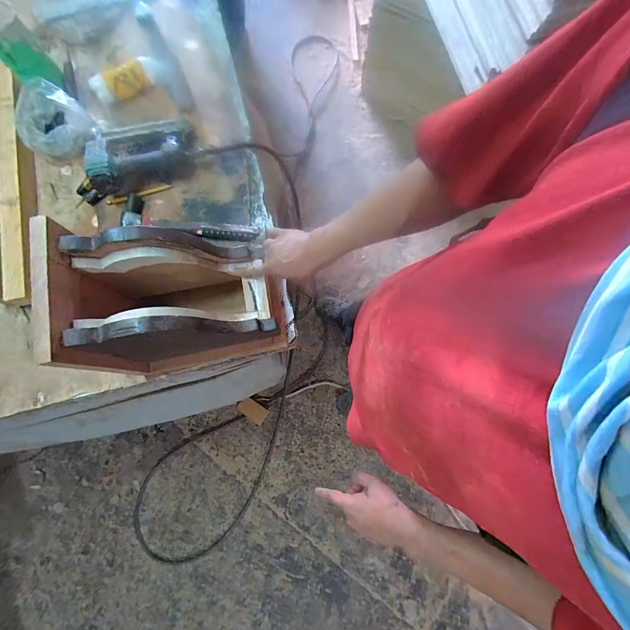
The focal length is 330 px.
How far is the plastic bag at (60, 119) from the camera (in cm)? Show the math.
Opposite edges: (19, 88), (94, 135)
Physical size across the view ≈ 20.0 cm
Size in the image = √((94 − 19)² + (135 − 88)²) = 89 px
Depth = focal length × physical size ÷ size in the image = 330 × 20.0 ÷ 89 = 74.2 cm
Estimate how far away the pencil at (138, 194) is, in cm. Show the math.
Opposite edges: (105, 202), (173, 187)
Physical size across the view ≈ 16.0 cm
Size in the image = √((173 − 105)² + (202 − 187)²) = 70 px
Depth = focal length × physical size ÷ size in the image = 330 × 16.0 ÷ 70 = 75.4 cm
